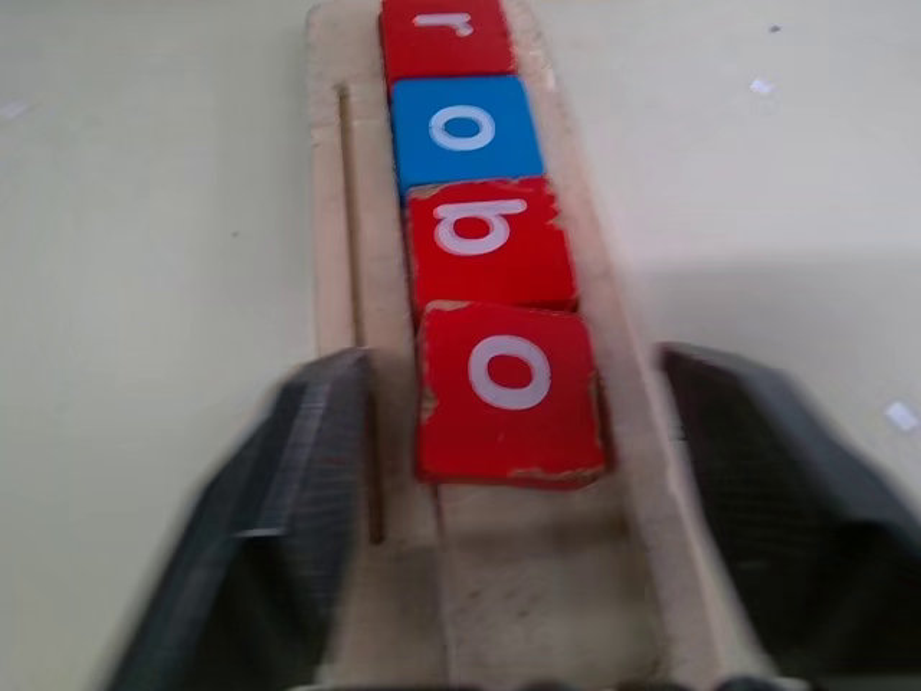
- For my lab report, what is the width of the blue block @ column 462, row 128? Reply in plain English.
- 1.2 inches
